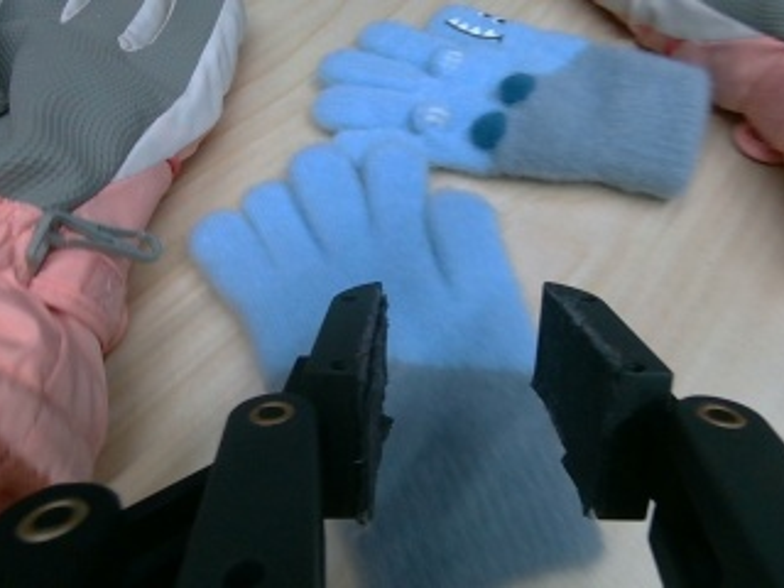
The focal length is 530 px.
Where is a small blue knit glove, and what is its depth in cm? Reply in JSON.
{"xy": [518, 101], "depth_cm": 17.7}
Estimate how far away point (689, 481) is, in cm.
6.2
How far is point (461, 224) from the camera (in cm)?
16.1
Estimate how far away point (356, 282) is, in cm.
15.2
